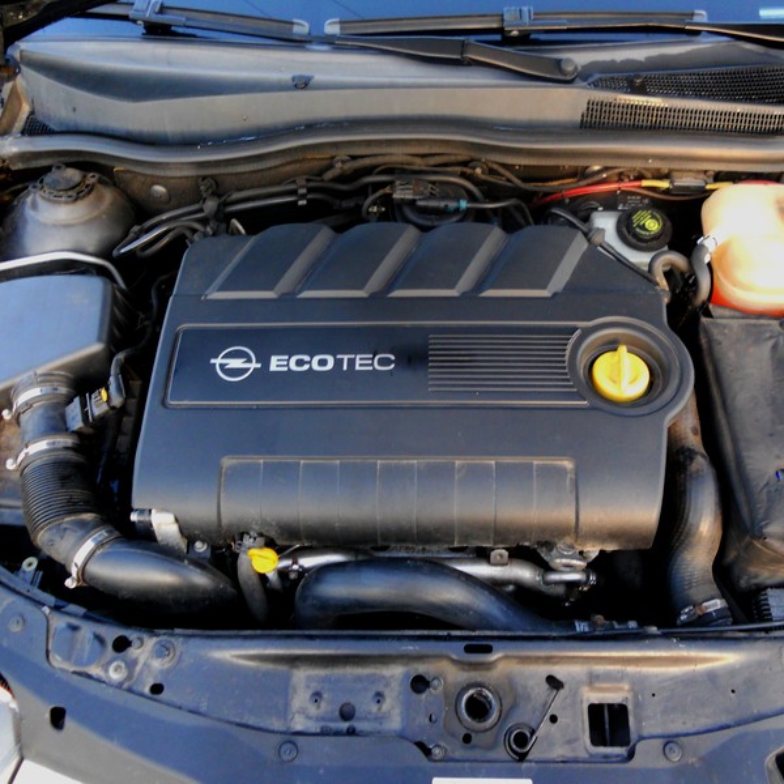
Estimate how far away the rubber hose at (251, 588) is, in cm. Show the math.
Opposite edges: (239, 553), (265, 623)
Real size ≈ 8.7 cm
Apparent size = √((265 − 239)² + (623 − 553)²) = 75 px
Focal length ≈ 820 px
Depth = focal length × real size ÷ apparent size = 820 × 8.7 ÷ 75 = 95.1 cm
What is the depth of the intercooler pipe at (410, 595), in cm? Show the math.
Opposite edges: (294, 616), (552, 623)
Real size ≈ 29.0 cm
Apparent size = √((552 − 294)² + (623 − 616)²) = 258 px
Depth = focal length × real size ÷ apparent size = 820 × 29.0 ÷ 258 = 92.2 cm
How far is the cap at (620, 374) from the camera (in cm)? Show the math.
Opposite edges: (590, 374), (650, 374)
Real size ≈ 6.7 cm
Apparent size = 650 − 590 = 60 px
Depth = focal length × real size ÷ apparent size = 820 × 6.7 ÷ 60 = 91.6 cm
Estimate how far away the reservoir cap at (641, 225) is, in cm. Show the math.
Opposite edges: (618, 228), (671, 228)
Real size ≈ 6.8 cm
Apparent size = 671 − 618 = 53 px
Depth = focal length × real size ÷ apparent size = 820 × 6.8 ÷ 53 = 105.2 cm
